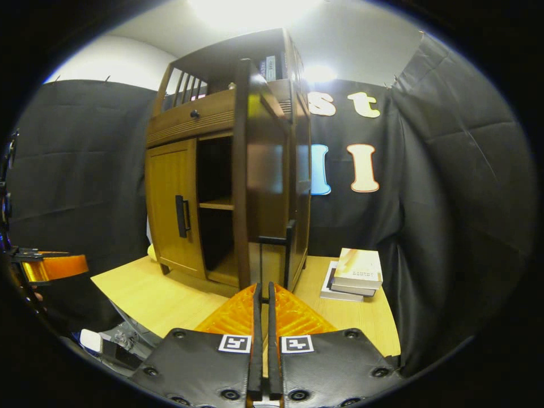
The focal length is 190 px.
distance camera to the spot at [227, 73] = 70 centimeters
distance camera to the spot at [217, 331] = 7 centimeters
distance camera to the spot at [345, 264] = 53 centimeters
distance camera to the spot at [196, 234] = 51 centimeters
